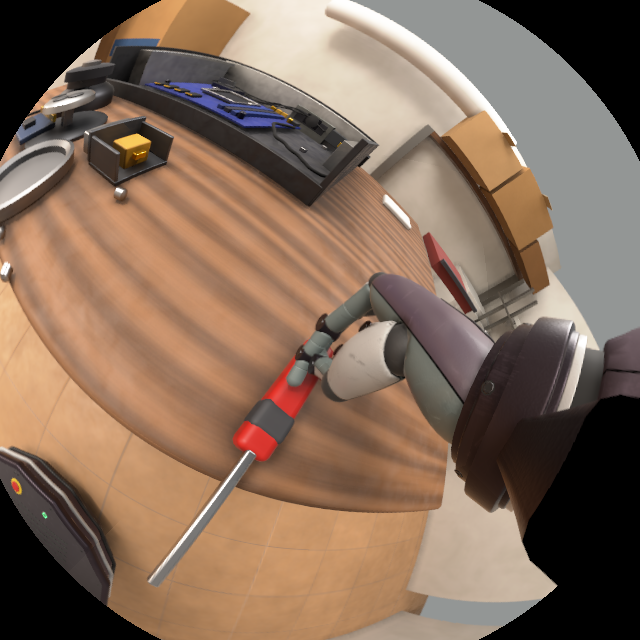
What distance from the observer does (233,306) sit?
0.21 meters

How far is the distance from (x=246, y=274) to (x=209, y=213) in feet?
0.35

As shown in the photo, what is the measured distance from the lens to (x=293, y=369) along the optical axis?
16.9cm

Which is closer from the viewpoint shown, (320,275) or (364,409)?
(364,409)

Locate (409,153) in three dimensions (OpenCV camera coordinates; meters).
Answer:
(0.720, -1.340, 1.262)

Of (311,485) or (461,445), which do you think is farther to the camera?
(311,485)

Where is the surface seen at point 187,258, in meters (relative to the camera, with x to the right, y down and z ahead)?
(-0.141, -0.065, 0.192)

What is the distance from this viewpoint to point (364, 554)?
0.71m

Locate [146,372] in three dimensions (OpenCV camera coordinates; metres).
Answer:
(-0.139, 0.042, 0.130)

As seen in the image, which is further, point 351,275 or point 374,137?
point 374,137

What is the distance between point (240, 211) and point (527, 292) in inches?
85.34

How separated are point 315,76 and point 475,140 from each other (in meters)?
1.31

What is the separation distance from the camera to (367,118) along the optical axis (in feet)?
3.73

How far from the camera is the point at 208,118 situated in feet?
0.83

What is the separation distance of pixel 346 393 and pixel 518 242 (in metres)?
1.95

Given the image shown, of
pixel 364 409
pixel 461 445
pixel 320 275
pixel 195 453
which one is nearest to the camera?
pixel 461 445

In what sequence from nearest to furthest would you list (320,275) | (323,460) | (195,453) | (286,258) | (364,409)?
(195,453), (323,460), (364,409), (286,258), (320,275)

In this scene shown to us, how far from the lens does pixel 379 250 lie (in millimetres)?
505

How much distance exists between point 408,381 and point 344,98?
6.627 ft

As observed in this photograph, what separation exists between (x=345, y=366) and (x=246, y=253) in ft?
0.68

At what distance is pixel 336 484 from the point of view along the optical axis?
0.604 feet

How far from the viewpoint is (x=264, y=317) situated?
0.23 m

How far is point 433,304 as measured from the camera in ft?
0.26
